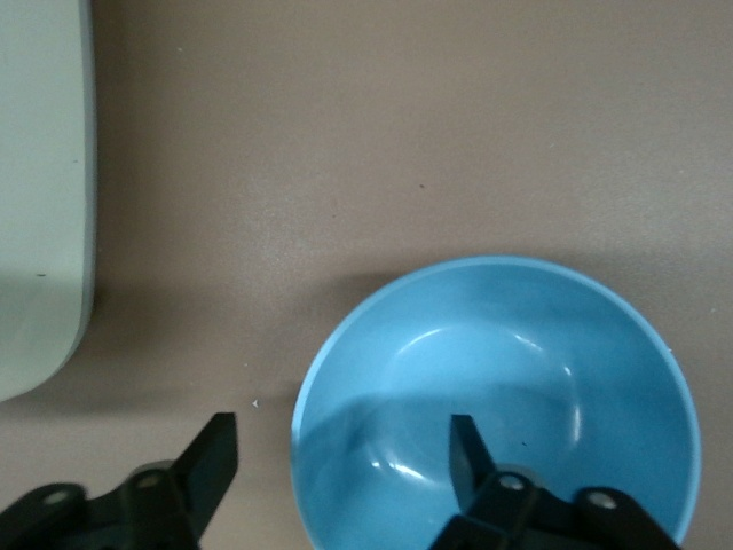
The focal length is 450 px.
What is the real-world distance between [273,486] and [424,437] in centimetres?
7.1

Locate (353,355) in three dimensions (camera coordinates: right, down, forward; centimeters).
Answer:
(-0.7, 2.9, 17.3)

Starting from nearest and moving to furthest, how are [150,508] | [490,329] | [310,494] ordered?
[150,508]
[310,494]
[490,329]

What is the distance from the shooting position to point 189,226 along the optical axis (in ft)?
0.633

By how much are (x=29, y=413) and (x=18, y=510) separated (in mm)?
123

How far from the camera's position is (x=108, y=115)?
192mm

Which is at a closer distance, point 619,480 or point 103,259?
point 619,480

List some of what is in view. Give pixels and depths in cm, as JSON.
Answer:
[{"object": "blue bowl", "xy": [517, 366], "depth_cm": 18.6}]

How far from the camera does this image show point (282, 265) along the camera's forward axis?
19.3cm

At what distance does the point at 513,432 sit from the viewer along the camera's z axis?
188mm

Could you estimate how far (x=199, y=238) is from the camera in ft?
0.634

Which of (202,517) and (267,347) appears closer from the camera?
(202,517)

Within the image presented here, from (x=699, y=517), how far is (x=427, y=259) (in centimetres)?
16.3

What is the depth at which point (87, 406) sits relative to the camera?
19.6cm

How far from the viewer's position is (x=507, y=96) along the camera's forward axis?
189 mm

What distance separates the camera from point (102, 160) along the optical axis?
19.3 cm

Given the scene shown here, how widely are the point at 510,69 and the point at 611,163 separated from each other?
5.9 centimetres

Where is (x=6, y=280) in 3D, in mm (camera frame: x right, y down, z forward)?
(-114, 0, 138)
